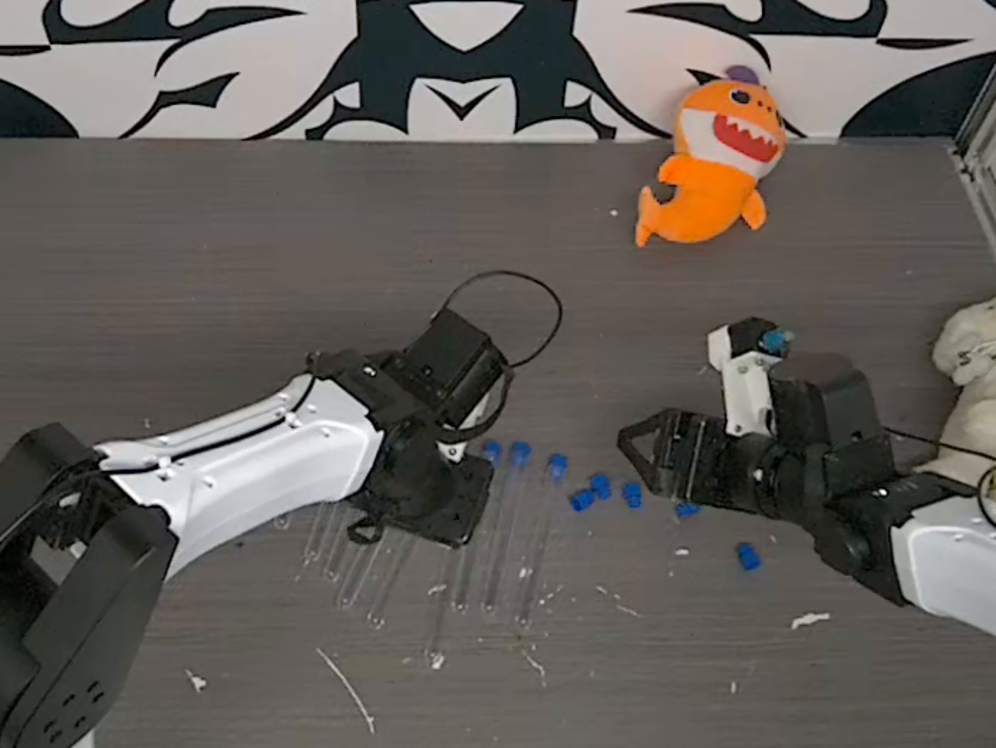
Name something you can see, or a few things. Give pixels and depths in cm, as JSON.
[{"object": "orange shark plush toy", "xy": [729, 132], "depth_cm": 114.2}]
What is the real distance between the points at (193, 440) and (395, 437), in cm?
14.3
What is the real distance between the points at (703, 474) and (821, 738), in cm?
22.7
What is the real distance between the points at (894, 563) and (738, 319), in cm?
24.1
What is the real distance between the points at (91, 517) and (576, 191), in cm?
83.4
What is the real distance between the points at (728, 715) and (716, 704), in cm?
1.2
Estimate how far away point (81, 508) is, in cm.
52.0
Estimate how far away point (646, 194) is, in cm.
113.8
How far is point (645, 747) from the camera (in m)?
0.826
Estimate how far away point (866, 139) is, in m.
1.291
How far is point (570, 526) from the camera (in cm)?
94.4
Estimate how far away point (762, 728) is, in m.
0.842
